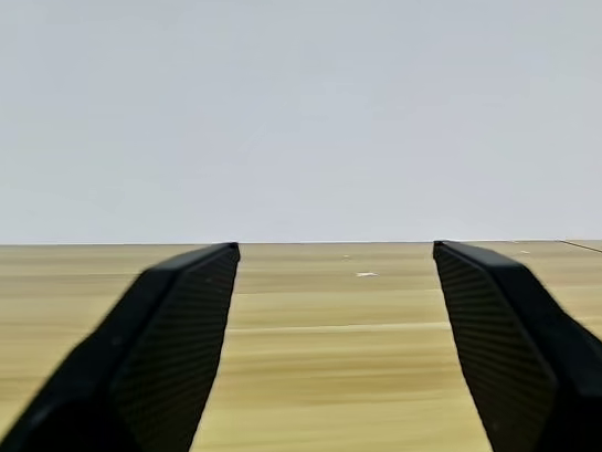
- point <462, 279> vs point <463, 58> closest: Point <462, 279>.
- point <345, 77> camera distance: 0.598 m.
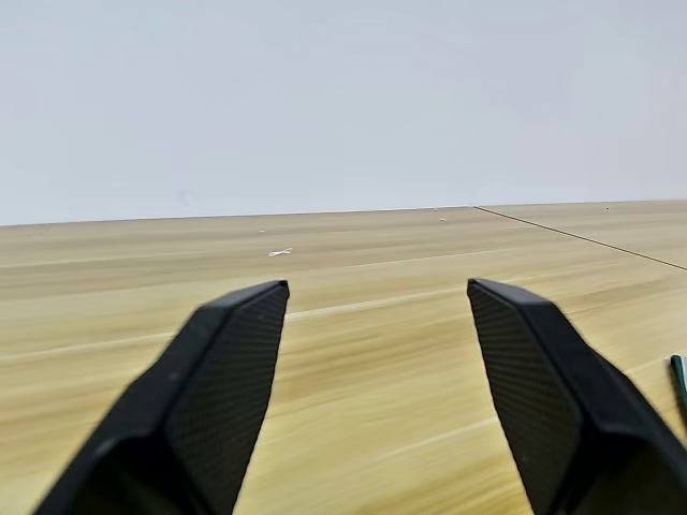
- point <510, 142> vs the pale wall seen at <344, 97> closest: The pale wall seen at <344, 97>.
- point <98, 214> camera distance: 0.570 m.
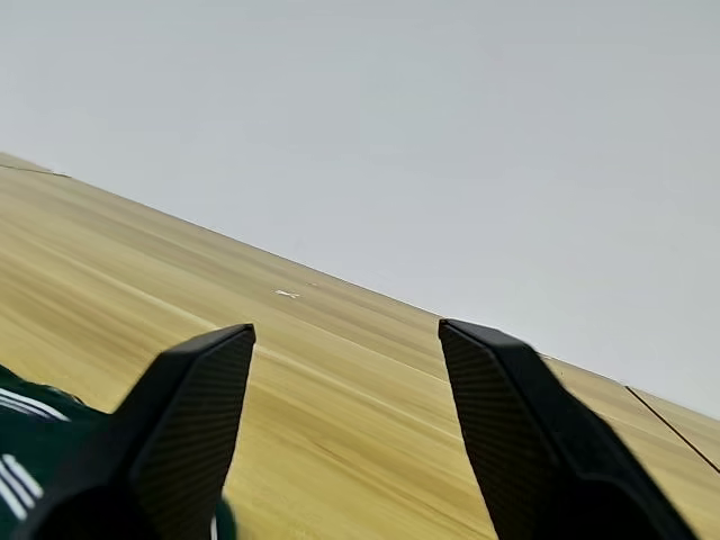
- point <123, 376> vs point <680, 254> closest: Point <123, 376>.
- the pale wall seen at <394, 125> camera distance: 0.528 m.
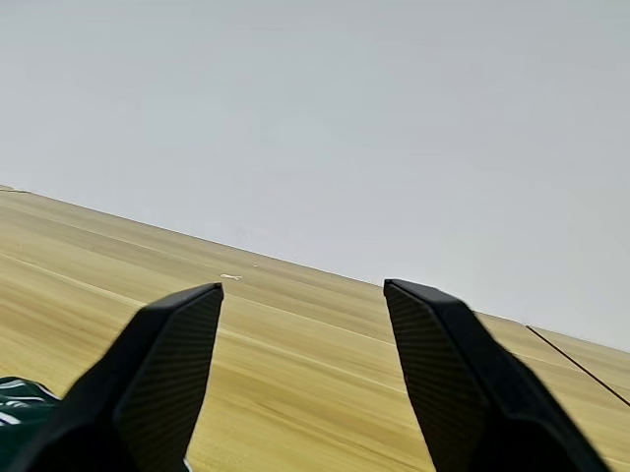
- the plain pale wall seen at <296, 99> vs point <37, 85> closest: The plain pale wall seen at <296, 99>.
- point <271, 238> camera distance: 0.624 m.
